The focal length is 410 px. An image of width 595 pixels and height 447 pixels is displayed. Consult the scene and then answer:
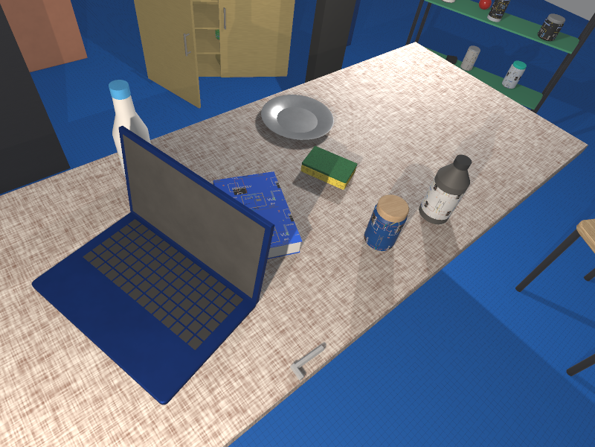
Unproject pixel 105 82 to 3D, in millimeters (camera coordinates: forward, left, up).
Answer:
(2461, 1153, 849)

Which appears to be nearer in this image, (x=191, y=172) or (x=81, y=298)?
(x=191, y=172)

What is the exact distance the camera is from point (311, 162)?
2.935ft

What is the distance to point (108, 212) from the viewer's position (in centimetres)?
77.9

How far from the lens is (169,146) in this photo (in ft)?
3.00

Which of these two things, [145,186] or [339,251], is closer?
[145,186]

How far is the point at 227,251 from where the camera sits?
0.64 meters

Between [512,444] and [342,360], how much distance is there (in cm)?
64.6

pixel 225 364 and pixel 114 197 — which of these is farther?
pixel 114 197

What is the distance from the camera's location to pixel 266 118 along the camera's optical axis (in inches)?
39.16

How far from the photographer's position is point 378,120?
106.6 cm

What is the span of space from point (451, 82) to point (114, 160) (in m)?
0.97

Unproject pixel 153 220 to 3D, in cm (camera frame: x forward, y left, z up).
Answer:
(73.4, 25.9, 0.6)

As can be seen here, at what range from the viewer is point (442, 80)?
1.23 meters

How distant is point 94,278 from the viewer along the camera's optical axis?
67.6 cm

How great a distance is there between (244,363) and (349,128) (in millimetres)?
641

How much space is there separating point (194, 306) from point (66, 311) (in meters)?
0.19

